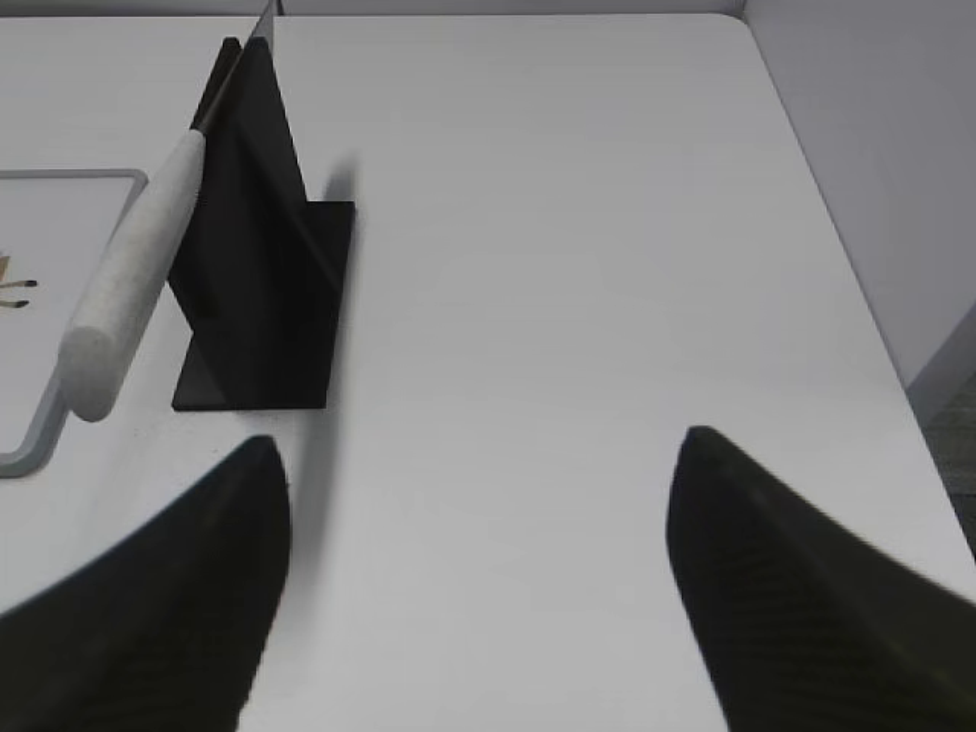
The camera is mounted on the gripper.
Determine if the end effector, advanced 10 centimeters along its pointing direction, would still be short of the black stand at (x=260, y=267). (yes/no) Yes
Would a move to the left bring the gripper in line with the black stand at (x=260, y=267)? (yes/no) Yes
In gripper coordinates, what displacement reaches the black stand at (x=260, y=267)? 10.6 centimeters to the left, then 4.9 centimeters down, then 25.6 centimeters forward
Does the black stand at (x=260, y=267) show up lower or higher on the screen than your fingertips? Higher
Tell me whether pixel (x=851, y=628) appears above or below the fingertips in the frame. Below
